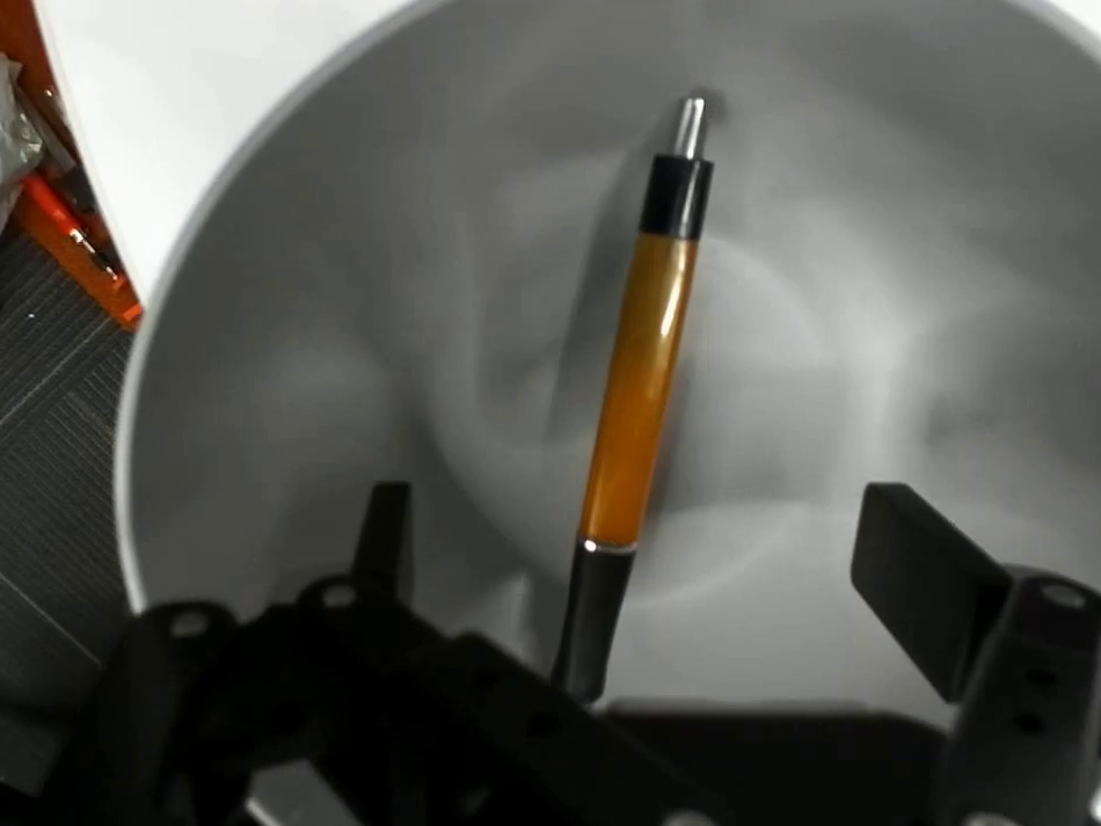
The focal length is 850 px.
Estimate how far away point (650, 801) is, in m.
0.072
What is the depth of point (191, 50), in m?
0.164
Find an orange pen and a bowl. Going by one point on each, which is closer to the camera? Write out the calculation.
Orange pen: pixel (640, 382), depth ≈ 16.7 cm
Bowl: pixel (281, 348), depth ≈ 14.5 cm
Comparison: 14.5 < 16.7
Answer: bowl
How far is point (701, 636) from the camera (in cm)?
19.7
